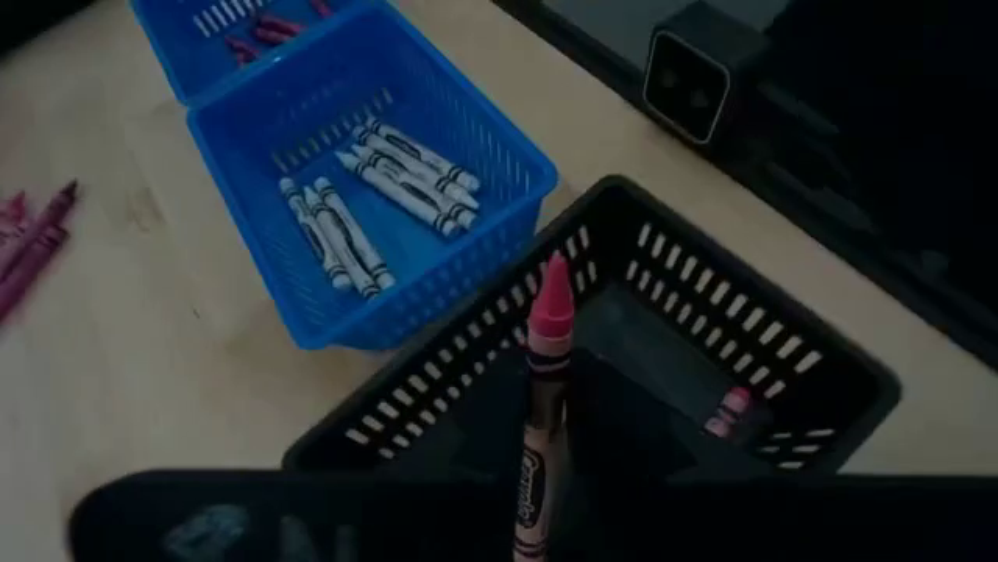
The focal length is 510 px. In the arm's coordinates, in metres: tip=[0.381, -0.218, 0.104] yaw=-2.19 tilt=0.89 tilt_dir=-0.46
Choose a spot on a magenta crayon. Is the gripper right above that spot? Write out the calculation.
Magenta crayon: at (545, 389)
Where the gripper would land: (548, 373)
Gap right in the picture ≈ 0.000 m
Gap up in the picture ≈ -0.005 m
Picture right, in the arm's axes = (cos(yaw), sin(yaw)) = (cos(-2.19), sin(-2.19)) = (-0.580, -0.814)
Picture up, in the arm's axes = (-sin(yaw), cos(yaw)) = (0.814, -0.580)
Move = gap right × picture right + gap up × picture up = 0.000 × (-0.580, -0.814) + (-0.005) × (0.814, -0.580) = (-0.004, 0.003) m
Target = tip + move = (0.381, -0.218) + (-0.004, 0.003) = (0.377, -0.215) m
Distance to move = √((-0.004)² + 0.003²) = 0.005 m
Lined up (within 0.02 m)? 0.005 < 0.02, so yes
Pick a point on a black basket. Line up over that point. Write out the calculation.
Black basket: at (749, 367)
Where the gripper would land: (548, 373)
Gap right in the picture ≈ 0.064 m
Gap up in the picture ≈ 0.029 m
Picture right, in the arm's axes = (cos(yaw), sin(yaw)) = (cos(-2.19), sin(-2.19)) = (-0.580, -0.814)
Picture up, in the arm's axes = (-sin(yaw), cos(yaw)) = (0.814, -0.580)
Move = gap right × picture right + gap up × picture up = 0.064 × (-0.580, -0.814) + 0.029 × (0.814, -0.580) = (-0.014, -0.069) m
Target = tip + move = (0.381, -0.218) + (-0.014, -0.069) = (0.367, -0.287) m
Distance to move = √((-0.014)² + (-0.069)²) = 0.070 m
Already lined up (within 0.02 m)? 0.070 ≥ 0.02, so no
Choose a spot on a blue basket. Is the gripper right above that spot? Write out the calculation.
Blue basket: at (467, 133)
Where the gripper would land: (548, 373)
Gap right in the picture ≈ -0.039 m
Gap up in the picture ≈ 0.143 m
Picture right, in the arm's axes = (cos(yaw), sin(yaw)) = (cos(-2.19), sin(-2.19)) = (-0.580, -0.814)
Picture up, in the arm's axes = (-sin(yaw), cos(yaw)) = (0.814, -0.580)
Move = gap right × picture right + gap up × picture up = -0.039 × (-0.580, -0.814) + 0.143 × (0.814, -0.580) = (0.139, -0.051) m
Target = tip + move = (0.381, -0.218) + (0.139, -0.051) = (0.520, -0.269) m
Distance to move = √(0.139² + (-0.051)²) = 0.148 m
Lined up (within 0.02 m)? 0.148 ≥ 0.02, so no
